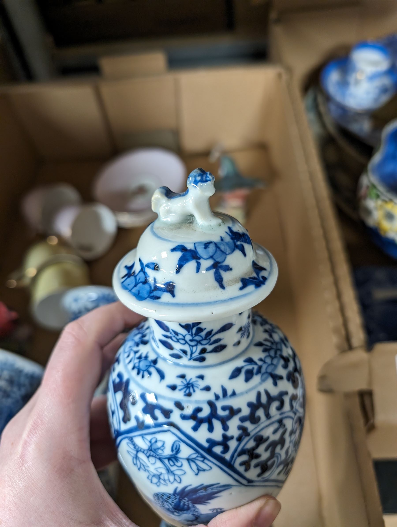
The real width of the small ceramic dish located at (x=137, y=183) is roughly 12.3 cm.
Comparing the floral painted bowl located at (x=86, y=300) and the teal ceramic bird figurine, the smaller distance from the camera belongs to the floral painted bowl.
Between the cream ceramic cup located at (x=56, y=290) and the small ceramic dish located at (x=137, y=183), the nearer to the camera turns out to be the cream ceramic cup.
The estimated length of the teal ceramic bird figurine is 9.0 cm.
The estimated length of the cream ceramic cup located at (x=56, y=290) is 9.0 cm.
